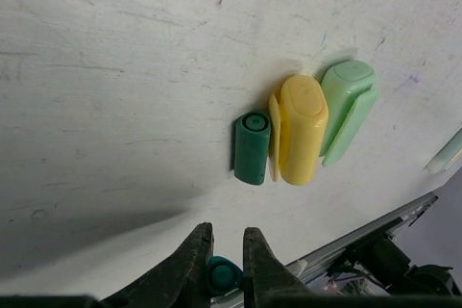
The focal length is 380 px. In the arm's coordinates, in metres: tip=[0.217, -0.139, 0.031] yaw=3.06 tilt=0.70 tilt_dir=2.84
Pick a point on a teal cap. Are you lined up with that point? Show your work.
Teal cap: pixel (224, 275)
Where the gripper would land if lowered vertically: (201, 202)
Offset right in the picture ≈ -0.014 m, ignoring height (the point only appears right of the landing spot because of the viewpoint)
Offset up in the picture ≈ 0.011 m, ignoring height (the point only appears below the landing spot because of the viewpoint)
Picture right, in the arm's axes = (cos(yaw), sin(yaw)) = (cos(3.06), sin(3.06)) = (-0.997, 0.082)
Picture up, in the arm's axes = (-sin(yaw), cos(yaw)) = (-0.082, -0.997)
Move = offset right × picture right + offset up × picture up = -0.014 × (-0.997, 0.082) + 0.011 × (-0.082, -0.997) = (0.013, -0.012) m
New position = tip + move = (0.217, -0.139) + (0.013, -0.012) = (0.230, -0.151) m
Length of the move = √(0.013² + (-0.012)²) = 0.018 m
Lined up (within 0.02 m)? 0.018 < 0.02, so yes
